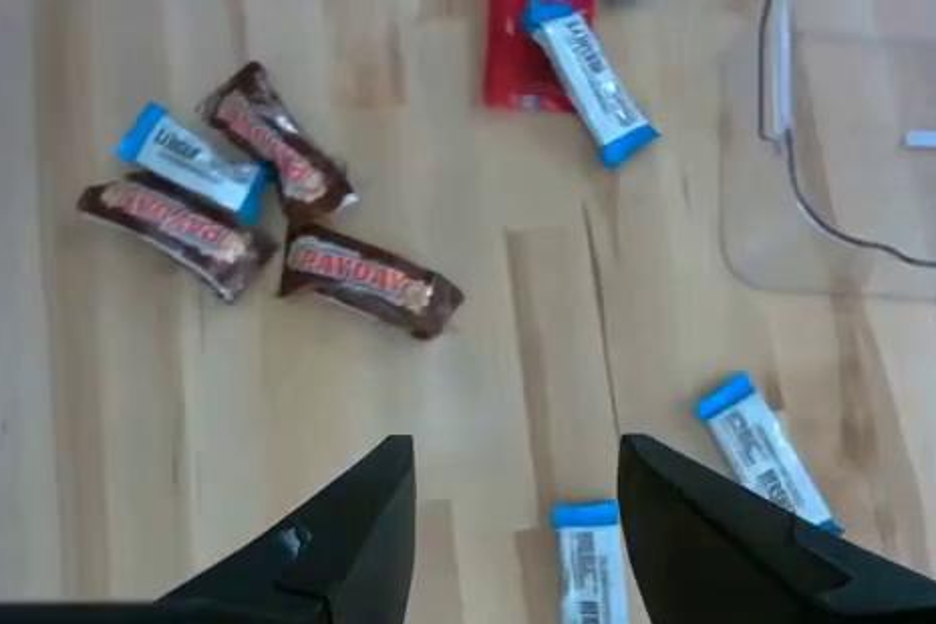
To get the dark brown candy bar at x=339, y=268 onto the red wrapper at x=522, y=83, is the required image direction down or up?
up

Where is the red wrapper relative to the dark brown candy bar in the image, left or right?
right

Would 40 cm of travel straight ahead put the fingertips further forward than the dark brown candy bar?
yep

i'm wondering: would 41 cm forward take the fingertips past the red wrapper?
yep

